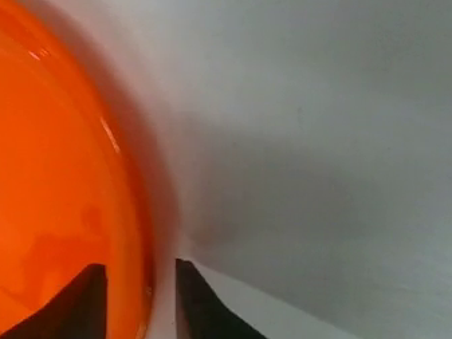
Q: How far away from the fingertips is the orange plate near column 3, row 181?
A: 6.4 cm
